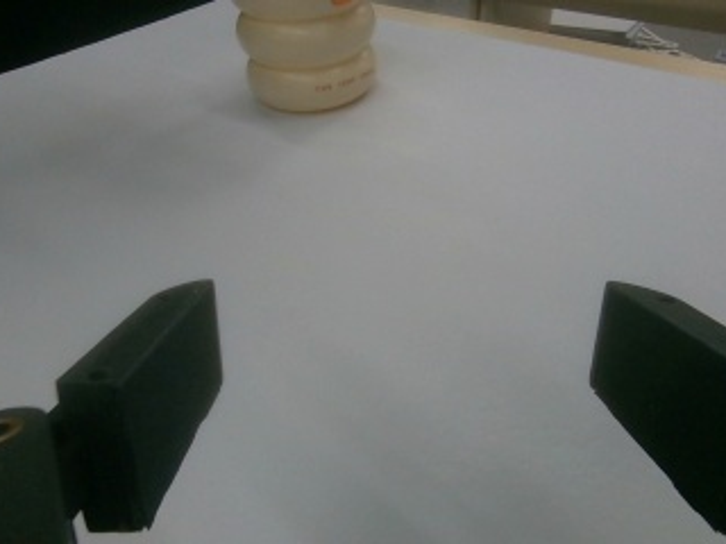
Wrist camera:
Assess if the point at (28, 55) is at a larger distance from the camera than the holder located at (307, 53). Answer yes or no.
Yes
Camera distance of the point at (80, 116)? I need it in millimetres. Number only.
394
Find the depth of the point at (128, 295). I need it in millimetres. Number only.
245
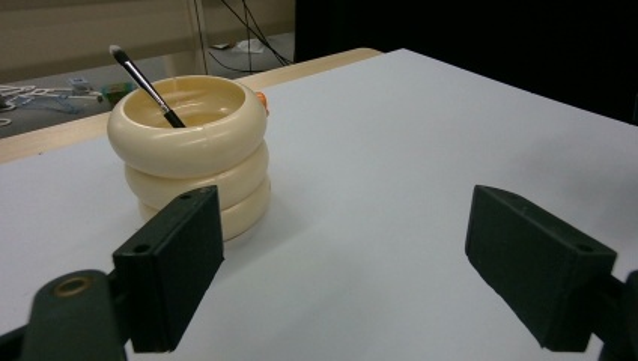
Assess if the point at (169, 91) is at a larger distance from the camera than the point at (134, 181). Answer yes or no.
Yes
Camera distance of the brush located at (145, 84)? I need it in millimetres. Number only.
227
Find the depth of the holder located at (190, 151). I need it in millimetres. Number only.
190
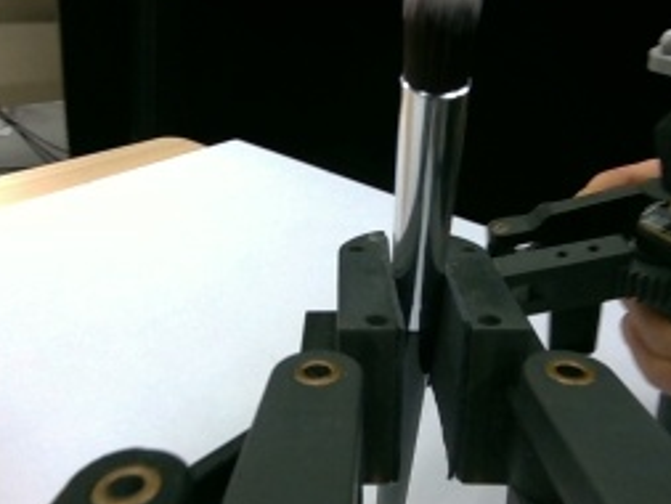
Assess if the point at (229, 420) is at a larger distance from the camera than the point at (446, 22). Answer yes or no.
Yes
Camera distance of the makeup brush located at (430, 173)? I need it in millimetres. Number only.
80
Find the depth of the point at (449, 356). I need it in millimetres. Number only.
85
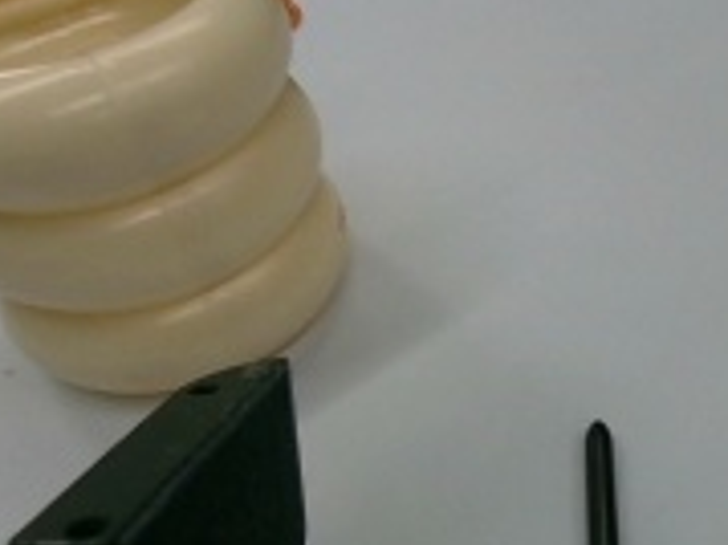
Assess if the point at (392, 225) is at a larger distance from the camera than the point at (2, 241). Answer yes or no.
Yes
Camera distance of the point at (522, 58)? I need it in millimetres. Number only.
388
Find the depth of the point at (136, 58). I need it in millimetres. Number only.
214
